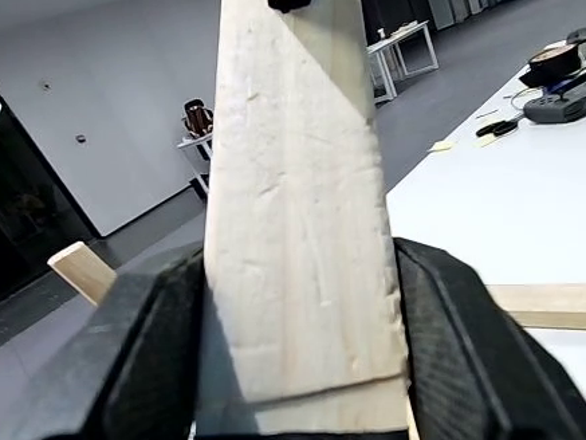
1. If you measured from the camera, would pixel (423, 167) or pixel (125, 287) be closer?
Closer: pixel (125, 287)
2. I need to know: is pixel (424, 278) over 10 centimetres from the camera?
no
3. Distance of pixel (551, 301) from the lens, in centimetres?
About 28.6 centimetres.
